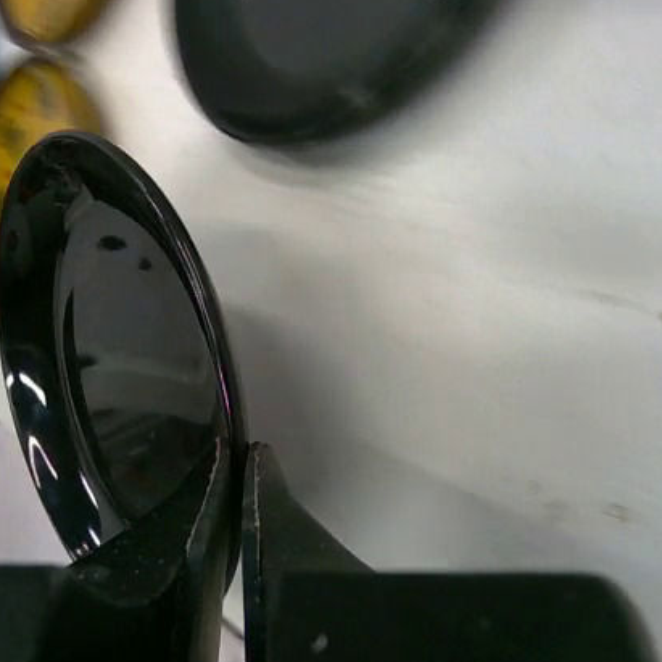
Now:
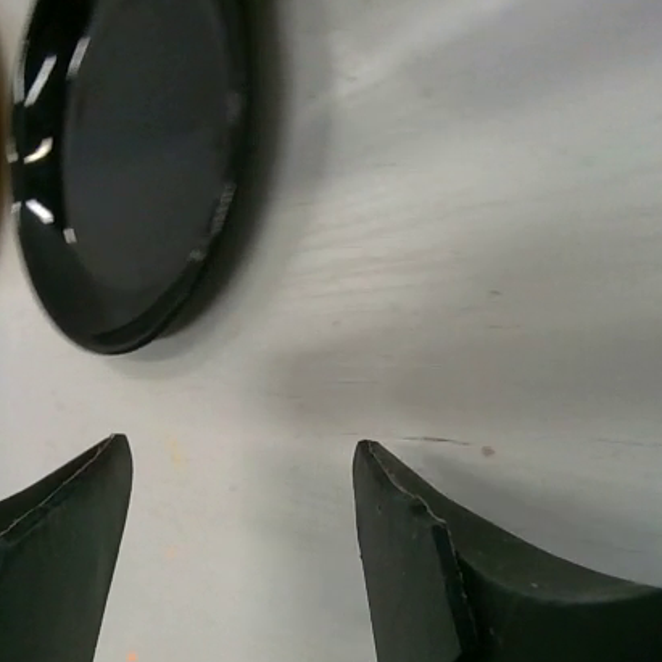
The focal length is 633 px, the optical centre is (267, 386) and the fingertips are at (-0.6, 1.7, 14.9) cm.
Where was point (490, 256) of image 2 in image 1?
out of view
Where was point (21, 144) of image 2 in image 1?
out of view
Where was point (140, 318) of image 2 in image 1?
[297, 112]
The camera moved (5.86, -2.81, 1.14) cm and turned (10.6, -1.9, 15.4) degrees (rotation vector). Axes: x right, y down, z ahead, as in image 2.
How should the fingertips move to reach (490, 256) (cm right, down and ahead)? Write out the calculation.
In image 1: out of view, so can't triangulate
Depth by eye ≈ 13.4 cm
Right of the camera = (x − centre x) × depth ÷ focal length = (490 − 267) × 13.4 ÷ 633 = 4.7 cm
Down from the camera = (y − centre y) × depth ÷ focal length = (256 − 386) × 13.4 ÷ 633 = -2.8 cm
From the fingertips = (right, down, depth) − fingertips = (4.7, -2.8, 13.4) − (-0.6, 1.7, 14.9) = (5.3, -4.5, -1.5) cm
Between the fingers? no
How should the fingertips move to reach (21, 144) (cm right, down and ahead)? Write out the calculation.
In image 1: out of view, so can't triangulate
Depth by eye ≈ 25.8 cm
Right of the camera ≈ -10.1 cm
Down from the camera ≈ -10.0 cm
From the fingertips = (right, down, depth) − fingertips = (-10.1, -10.0, 25.8) − (-0.6, 1.7, 14.9) = (-9.5, -11.7, 10.9) cm
Between the fingers? no
